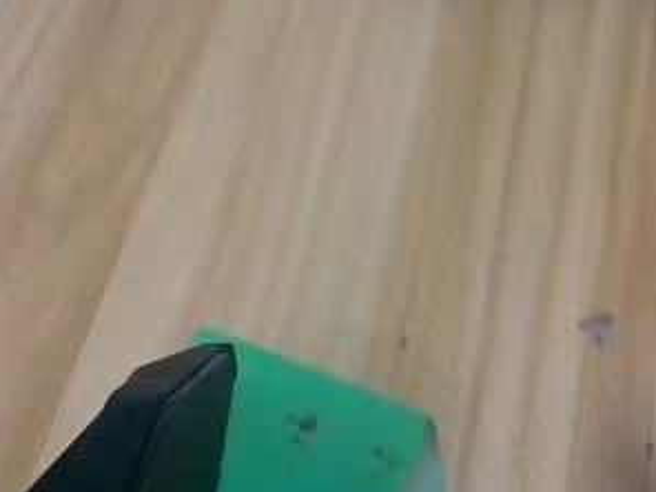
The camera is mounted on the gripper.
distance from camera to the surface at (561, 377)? Approx. 16.0 cm
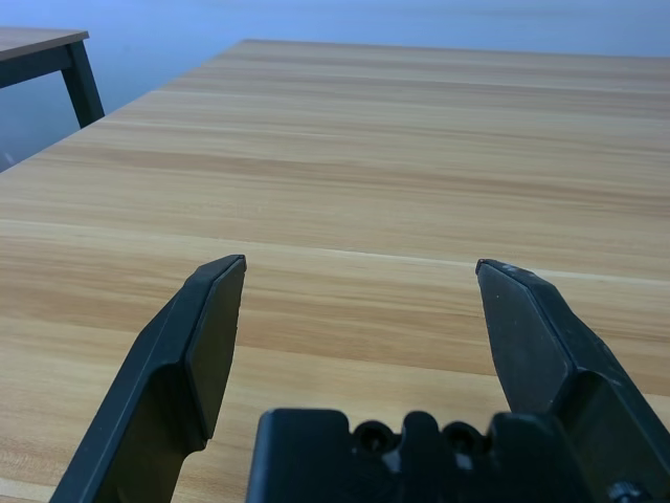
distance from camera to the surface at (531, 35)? Approx. 90.8 cm
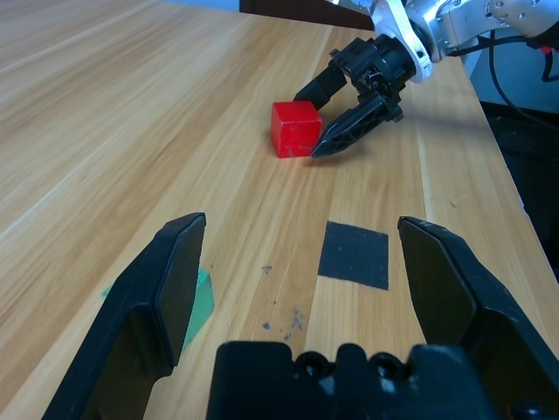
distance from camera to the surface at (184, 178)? Approx. 30.4 cm
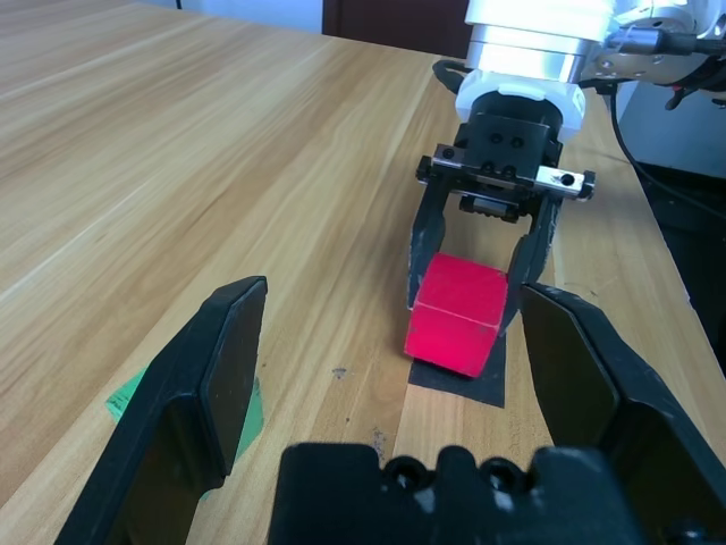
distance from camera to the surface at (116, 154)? Approx. 36.8 cm
